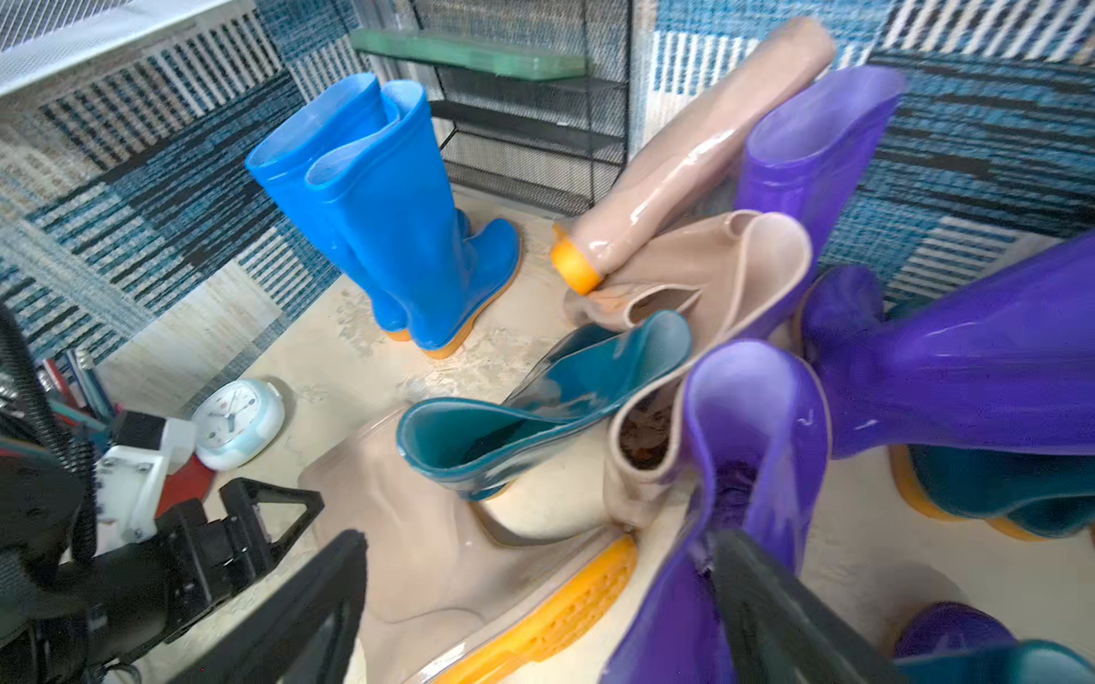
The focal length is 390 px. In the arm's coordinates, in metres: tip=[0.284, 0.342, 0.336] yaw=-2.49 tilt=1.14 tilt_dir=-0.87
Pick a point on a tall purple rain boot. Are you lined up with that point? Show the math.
Tall purple rain boot: at (975, 374)
Where the gripper would land if it went straight down: (579, 637)
Offset right in the image: about 0.274 m
Offset up in the image: about 0.123 m
Image right, in the arm's axes = (cos(yaw), sin(yaw)) = (cos(-2.49), sin(-2.49)) = (-0.795, -0.606)
Image up, in the arm's axes = (-sin(yaw), cos(yaw)) = (0.606, -0.795)
Move = offset right * image right + offset up * image up = 0.274 * (-0.795, -0.606) + 0.123 * (0.606, -0.795) = (-0.143, -0.264) m
New position = tip + move = (0.284, 0.342) + (-0.143, -0.264) = (0.141, 0.078) m
Distance to move = sqrt((-0.143)^2 + (-0.264)^2) = 0.300 m
Lined up (within 0.02 m)? 0.300 >= 0.02, so no
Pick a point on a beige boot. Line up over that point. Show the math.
Beige boot: at (477, 606)
Where the gripper would land if it went straight down: (579, 637)
Offset right in the image: about -0.084 m
Offset up in the image: about 0.018 m
Image right, in the arm's axes = (cos(yaw), sin(yaw)) = (cos(-2.49), sin(-2.49)) = (-0.795, -0.606)
Image up, in the arm's axes = (-sin(yaw), cos(yaw)) = (0.606, -0.795)
Move = offset right * image right + offset up * image up = -0.084 * (-0.795, -0.606) + 0.018 * (0.606, -0.795) = (0.078, 0.037) m
New position = tip + move = (0.284, 0.342) + (0.078, 0.037) = (0.362, 0.379) m
Distance to move = sqrt(0.078^2 + 0.037^2) = 0.086 m
Lined up already (within 0.02 m)? 0.086 >= 0.02, so no
